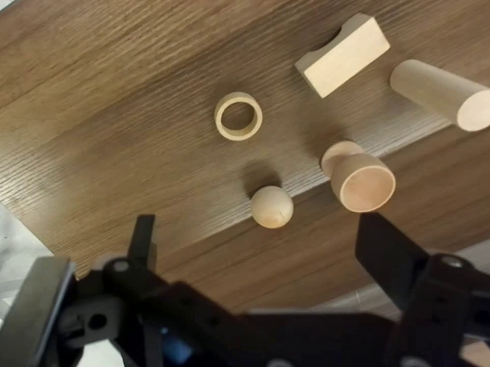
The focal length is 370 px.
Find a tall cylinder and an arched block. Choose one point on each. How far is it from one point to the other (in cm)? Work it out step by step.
Tall cylinder: pixel (445, 94), depth ≈ 26.3 cm
Arched block: pixel (344, 55), depth ≈ 28.9 cm
Offset in the image plane ≈ 7.1 cm
Depth offset = 28.9 - 26.3 = 2.6 cm
Straight-line distance = sqrt(offset in the image plane^2 + depth offset^2) = sqrt(7.1^2 + 2.6^2) = 7.6 cm
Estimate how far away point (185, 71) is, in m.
0.320
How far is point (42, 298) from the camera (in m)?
0.097
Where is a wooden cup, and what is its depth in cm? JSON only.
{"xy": [366, 184], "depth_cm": 32.7}
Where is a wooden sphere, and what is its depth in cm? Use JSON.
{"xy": [271, 206], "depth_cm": 35.2}
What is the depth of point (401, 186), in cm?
38.5
